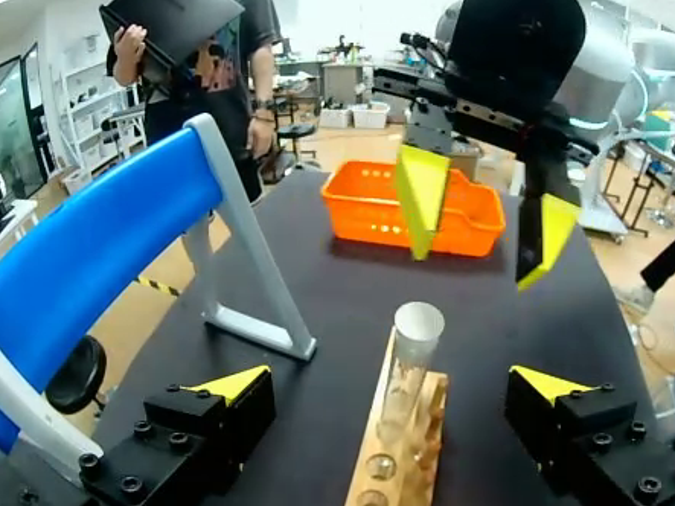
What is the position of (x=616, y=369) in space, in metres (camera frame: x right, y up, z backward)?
(0.365, -0.161, -0.292)

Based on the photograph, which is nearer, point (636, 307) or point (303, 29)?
point (636, 307)

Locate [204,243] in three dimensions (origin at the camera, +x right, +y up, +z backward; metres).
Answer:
(-0.144, 0.010, -0.330)

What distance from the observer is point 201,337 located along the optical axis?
401 mm

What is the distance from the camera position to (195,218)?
0.803 feet

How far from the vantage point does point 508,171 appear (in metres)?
2.686

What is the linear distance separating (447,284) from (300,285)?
0.215 metres

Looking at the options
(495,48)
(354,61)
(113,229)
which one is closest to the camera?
(495,48)

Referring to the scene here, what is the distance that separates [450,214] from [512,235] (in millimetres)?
187

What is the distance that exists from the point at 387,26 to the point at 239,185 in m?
5.149

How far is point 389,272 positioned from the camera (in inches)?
19.05

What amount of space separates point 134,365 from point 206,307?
0.461 feet

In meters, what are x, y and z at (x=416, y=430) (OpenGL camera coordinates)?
(0.069, -0.169, -0.267)

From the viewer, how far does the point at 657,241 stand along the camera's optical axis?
165.3cm

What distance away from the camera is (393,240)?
1.720 ft

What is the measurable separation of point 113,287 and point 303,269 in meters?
0.339

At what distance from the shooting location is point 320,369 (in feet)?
1.179

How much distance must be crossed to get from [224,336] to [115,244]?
0.253m

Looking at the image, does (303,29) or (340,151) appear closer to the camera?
(340,151)

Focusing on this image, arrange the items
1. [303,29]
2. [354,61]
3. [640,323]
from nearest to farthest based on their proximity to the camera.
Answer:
[640,323] < [354,61] < [303,29]

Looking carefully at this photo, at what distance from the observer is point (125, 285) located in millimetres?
185

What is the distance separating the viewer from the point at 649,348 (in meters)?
0.997

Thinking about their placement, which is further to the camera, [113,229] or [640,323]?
[640,323]
